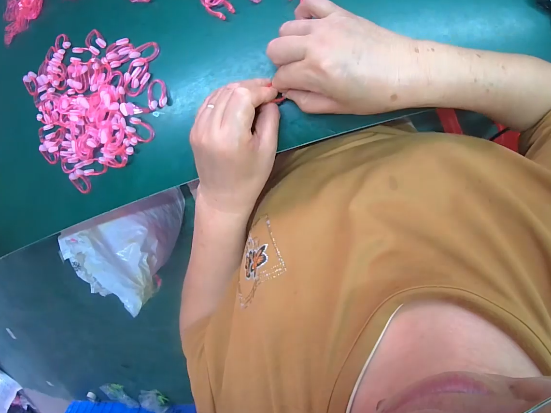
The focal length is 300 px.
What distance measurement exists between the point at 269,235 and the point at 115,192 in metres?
0.220

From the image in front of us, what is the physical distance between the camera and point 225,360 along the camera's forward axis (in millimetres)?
231

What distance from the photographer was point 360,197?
23.7 cm

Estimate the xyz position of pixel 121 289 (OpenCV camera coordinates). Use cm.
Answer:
(-41.7, 22.7, 70.5)

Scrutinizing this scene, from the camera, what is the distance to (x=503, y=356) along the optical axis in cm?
11.1

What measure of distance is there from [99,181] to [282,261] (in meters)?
0.265

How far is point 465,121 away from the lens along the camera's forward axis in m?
0.796

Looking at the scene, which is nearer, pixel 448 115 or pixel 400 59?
pixel 400 59

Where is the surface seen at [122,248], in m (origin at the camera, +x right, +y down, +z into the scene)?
(-0.437, 0.121, 0.765)

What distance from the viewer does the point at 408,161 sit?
0.229 m

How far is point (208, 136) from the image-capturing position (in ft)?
0.801

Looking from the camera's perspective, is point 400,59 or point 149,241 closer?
point 400,59

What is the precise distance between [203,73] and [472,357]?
34.3 cm

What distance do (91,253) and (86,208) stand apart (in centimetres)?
42.8

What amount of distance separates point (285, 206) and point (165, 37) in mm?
237

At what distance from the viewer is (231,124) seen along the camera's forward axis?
0.770 feet

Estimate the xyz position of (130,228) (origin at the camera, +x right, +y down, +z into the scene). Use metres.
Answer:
(-0.423, 0.064, 0.793)

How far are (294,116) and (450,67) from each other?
17.2 centimetres

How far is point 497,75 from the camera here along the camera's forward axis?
187 mm

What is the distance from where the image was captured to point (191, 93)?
30.1 centimetres
